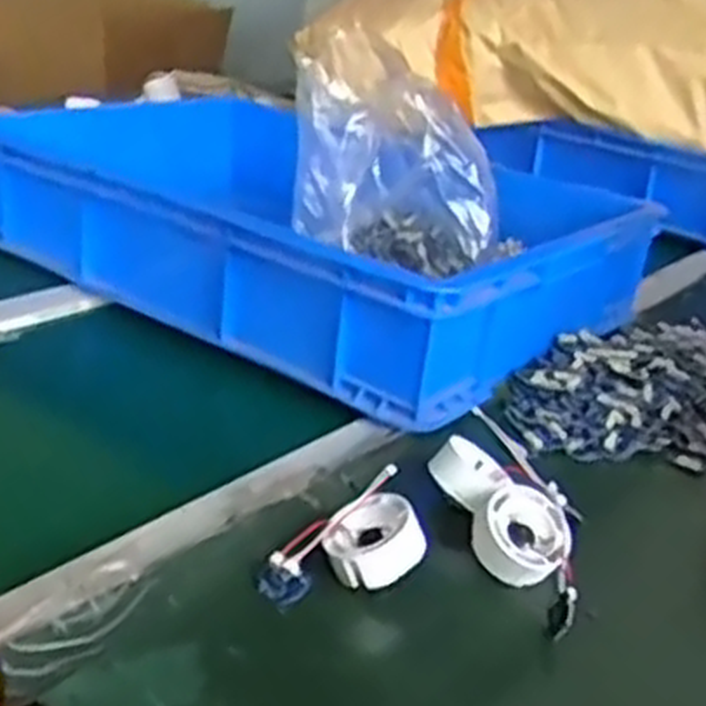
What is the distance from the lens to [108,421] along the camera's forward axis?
3.301 feet

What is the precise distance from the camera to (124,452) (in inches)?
39.86

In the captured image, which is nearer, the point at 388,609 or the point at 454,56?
the point at 388,609

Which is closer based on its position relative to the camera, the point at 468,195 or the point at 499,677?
the point at 499,677

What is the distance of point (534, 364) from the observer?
2.816 ft

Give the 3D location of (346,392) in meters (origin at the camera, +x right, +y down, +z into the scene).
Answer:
(-0.005, 0.029, 0.764)

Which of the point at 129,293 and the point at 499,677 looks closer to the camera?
the point at 499,677

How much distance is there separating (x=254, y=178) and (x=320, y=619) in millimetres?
704

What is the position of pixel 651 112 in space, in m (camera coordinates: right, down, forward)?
(0.392, -0.317, 1.327)

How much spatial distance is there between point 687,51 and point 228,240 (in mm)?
831

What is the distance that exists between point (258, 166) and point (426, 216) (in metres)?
0.327

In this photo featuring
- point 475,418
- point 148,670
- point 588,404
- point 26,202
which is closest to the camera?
point 148,670

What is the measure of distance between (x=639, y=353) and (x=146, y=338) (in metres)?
0.441

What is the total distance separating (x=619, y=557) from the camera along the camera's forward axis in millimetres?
627

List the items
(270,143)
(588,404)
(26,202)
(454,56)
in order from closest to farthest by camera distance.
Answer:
(588,404), (26,202), (270,143), (454,56)

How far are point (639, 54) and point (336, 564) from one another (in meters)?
1.001

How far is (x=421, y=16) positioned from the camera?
1318 mm

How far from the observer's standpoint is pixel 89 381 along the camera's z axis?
999 mm

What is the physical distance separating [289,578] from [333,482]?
0.339 feet

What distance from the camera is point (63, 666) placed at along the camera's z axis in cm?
49.3

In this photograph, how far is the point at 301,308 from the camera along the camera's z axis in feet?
2.521

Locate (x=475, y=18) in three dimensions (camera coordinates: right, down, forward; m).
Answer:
(0.161, -0.438, 1.313)

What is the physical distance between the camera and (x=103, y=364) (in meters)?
0.983
